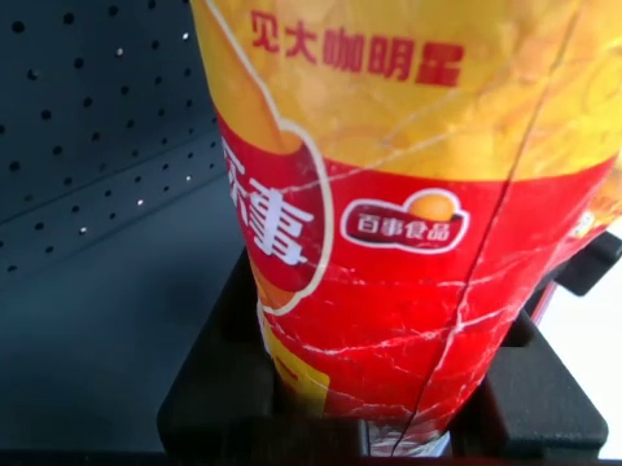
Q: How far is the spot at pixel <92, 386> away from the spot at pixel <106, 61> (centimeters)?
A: 19.5 centimeters
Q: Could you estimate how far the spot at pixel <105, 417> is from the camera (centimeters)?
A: 25.0 centimeters
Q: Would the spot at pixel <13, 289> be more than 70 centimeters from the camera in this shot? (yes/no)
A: no
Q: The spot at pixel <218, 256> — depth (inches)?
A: 13.9 inches
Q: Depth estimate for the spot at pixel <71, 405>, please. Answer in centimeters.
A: 25.0 centimeters
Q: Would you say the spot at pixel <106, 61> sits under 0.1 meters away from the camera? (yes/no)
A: no
